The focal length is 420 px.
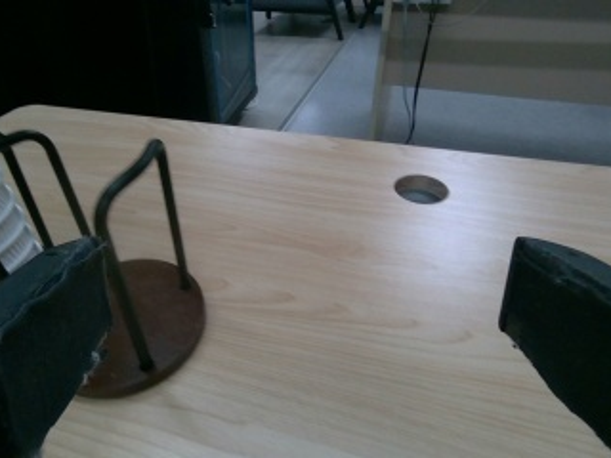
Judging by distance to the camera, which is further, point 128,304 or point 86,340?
point 128,304

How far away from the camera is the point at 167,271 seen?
0.965 feet

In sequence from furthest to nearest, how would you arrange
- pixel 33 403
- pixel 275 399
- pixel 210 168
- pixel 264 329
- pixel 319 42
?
pixel 319 42, pixel 210 168, pixel 264 329, pixel 275 399, pixel 33 403

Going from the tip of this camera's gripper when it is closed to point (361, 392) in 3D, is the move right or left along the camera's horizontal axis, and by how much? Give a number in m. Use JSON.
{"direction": "right", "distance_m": 0.033}

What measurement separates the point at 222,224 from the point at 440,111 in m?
2.04

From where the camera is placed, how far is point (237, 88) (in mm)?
1913

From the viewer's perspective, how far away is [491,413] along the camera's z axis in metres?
0.23

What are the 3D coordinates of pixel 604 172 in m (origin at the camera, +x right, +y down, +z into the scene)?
(0.291, -0.055, 0.430)

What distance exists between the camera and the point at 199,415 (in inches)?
8.85

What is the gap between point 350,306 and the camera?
0.29 meters

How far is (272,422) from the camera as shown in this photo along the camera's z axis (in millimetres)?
224

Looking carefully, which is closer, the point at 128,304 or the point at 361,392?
the point at 128,304

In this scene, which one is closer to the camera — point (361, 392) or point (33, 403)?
point (33, 403)

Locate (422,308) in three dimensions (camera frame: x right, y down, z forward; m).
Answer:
(0.079, 0.054, 0.290)

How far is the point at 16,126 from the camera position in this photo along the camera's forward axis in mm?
509

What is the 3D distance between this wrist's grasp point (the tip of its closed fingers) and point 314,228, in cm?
24.3

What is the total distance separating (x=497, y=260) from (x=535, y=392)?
0.358 ft

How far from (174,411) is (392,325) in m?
0.14

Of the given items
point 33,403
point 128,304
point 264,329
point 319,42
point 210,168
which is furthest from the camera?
point 319,42

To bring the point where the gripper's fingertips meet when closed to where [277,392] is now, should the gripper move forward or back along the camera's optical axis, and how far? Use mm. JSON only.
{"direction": "forward", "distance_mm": 126}

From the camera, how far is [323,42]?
3.12m

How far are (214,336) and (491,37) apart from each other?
142.3 cm

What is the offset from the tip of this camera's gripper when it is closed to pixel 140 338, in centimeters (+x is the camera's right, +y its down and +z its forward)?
(-8.9, 5.3, 10.6)

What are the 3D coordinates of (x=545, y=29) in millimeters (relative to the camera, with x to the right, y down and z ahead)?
(715, -599, 1302)

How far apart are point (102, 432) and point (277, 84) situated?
2.44m

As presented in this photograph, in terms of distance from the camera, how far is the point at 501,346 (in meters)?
0.27

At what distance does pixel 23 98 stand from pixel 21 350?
1494 mm
